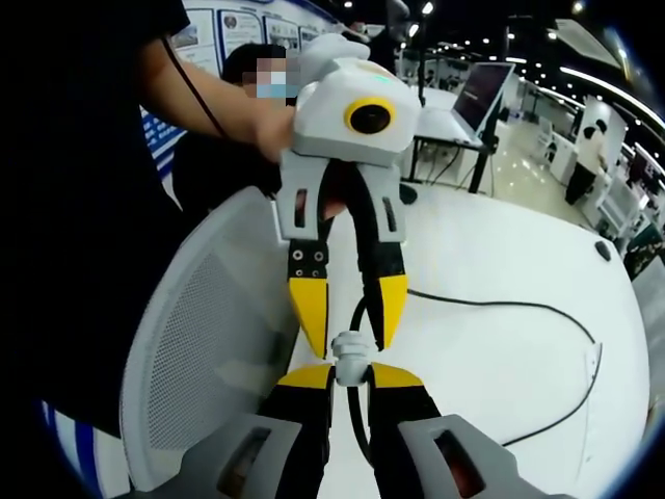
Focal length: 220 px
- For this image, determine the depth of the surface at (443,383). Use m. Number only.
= 0.243
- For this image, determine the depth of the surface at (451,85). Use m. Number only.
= 3.442
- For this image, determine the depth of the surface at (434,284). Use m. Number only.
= 0.345
